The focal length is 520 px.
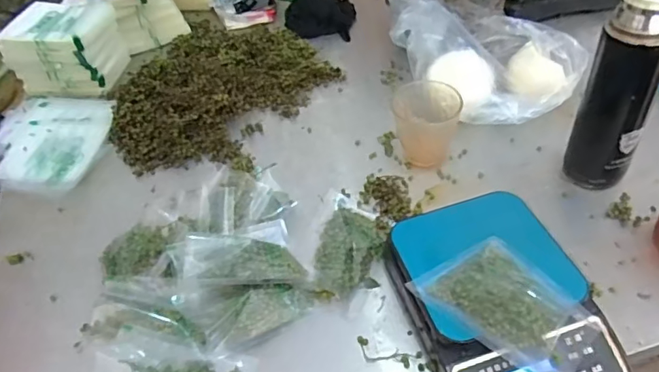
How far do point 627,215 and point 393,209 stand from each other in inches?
10.02

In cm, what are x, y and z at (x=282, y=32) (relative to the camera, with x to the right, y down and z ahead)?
(-7.7, -25.3, 85.3)

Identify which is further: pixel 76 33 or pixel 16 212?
pixel 76 33

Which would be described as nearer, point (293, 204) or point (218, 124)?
point (293, 204)

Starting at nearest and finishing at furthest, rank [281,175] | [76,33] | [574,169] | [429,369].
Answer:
1. [429,369]
2. [574,169]
3. [281,175]
4. [76,33]

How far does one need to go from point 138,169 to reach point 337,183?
0.900 ft

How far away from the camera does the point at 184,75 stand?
0.754 meters

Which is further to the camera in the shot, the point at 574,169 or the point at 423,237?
the point at 574,169

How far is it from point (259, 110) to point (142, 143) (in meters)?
0.171

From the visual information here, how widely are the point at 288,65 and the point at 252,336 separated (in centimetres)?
44.4

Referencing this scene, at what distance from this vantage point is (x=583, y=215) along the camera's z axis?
58.1 centimetres

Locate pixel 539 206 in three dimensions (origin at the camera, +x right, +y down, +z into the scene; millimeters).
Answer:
(242, 24, 597)

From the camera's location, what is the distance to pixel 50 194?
2.205ft

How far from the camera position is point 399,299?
53.2 cm

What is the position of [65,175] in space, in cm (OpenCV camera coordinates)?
(-35.5, -1.5, 69.7)

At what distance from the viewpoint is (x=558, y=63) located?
679 millimetres

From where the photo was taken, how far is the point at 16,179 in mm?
699

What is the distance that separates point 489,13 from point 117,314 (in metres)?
0.586

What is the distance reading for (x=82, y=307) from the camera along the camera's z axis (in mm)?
561

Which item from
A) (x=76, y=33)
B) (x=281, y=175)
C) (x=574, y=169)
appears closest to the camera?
(x=574, y=169)

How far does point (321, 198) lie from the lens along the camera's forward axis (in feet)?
2.106

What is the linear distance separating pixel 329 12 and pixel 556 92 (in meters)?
0.423

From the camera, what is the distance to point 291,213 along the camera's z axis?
623 mm
